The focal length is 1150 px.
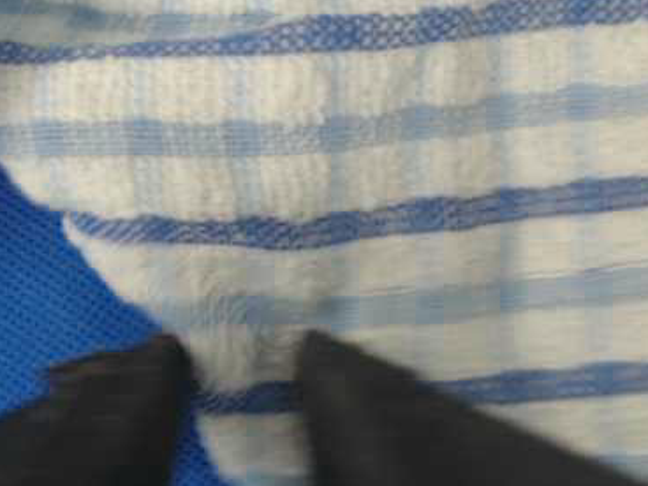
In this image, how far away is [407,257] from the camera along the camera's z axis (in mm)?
178

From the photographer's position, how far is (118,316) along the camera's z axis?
0.171m

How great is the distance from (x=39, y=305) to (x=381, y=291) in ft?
0.171

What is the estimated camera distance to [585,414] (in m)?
0.179

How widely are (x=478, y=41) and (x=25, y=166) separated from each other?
0.070m

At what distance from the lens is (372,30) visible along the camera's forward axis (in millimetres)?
159

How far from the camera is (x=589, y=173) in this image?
171 mm

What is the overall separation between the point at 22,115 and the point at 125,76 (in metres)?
0.018

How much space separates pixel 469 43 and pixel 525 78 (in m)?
0.013

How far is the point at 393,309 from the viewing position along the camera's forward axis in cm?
17.7

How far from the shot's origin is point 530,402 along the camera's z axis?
180 mm

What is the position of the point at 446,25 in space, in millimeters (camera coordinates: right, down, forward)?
(17, -30, 164)

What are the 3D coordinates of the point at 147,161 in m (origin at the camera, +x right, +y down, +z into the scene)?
(-0.026, -0.012, 0.169)

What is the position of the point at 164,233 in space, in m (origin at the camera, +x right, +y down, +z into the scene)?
(-0.024, -0.001, 0.170)

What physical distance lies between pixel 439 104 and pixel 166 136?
1.66 inches

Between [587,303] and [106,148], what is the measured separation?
7.4 cm

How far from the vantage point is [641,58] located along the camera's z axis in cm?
17.2

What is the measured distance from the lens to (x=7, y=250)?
0.169m
